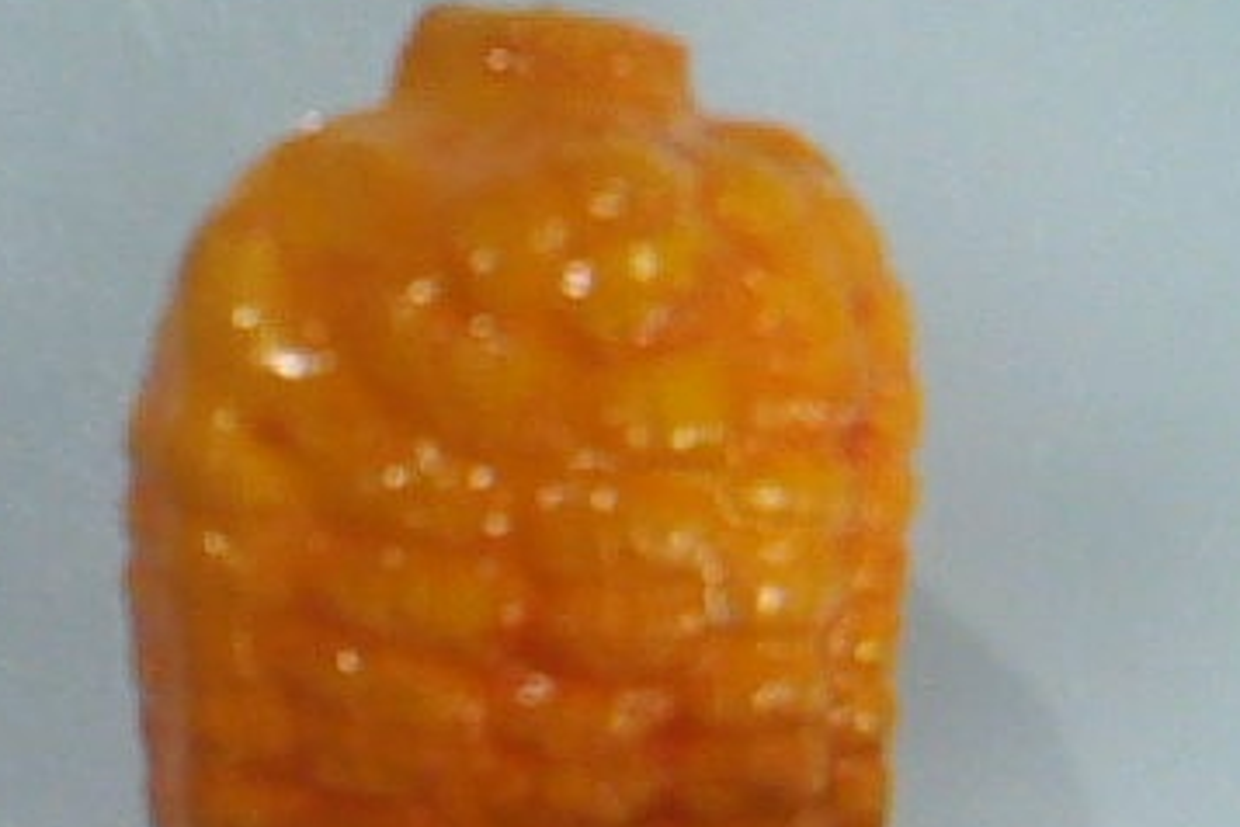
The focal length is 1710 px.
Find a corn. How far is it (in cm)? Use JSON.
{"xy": [526, 422], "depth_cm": 7.9}
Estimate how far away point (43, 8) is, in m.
0.175
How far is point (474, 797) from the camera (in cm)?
8.1
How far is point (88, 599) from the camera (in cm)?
17.9
